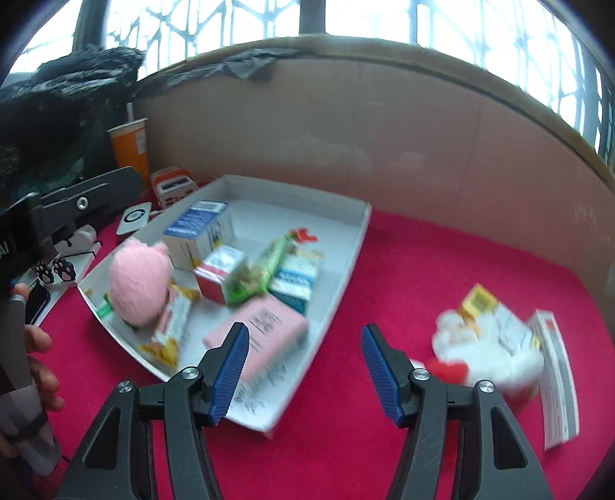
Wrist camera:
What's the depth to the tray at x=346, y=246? About 30.3 cm.
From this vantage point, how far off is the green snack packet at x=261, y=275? About 21.1 cm.
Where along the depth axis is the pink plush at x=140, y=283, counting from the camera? About 16.0 cm.
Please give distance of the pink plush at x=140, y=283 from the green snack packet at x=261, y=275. About 10.8 cm.
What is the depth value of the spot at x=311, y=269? About 22.9 cm.
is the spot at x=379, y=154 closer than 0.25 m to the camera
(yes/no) No.
